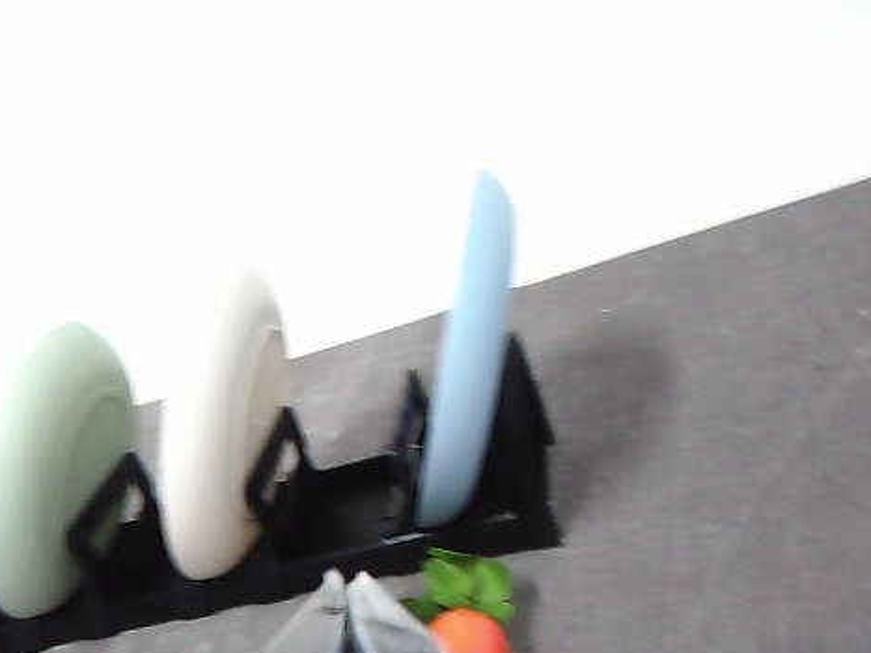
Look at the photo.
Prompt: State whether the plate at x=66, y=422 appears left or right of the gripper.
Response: For the plate at x=66, y=422, it's left.

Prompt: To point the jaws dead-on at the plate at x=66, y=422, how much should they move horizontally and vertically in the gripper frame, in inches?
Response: Move the gripper 6.5 inches to the left and 3.8 inches down.

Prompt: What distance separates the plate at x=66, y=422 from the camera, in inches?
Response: Close to 19.4 inches.

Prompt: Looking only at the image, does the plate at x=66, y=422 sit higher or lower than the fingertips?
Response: The plate at x=66, y=422 is higher in the image.

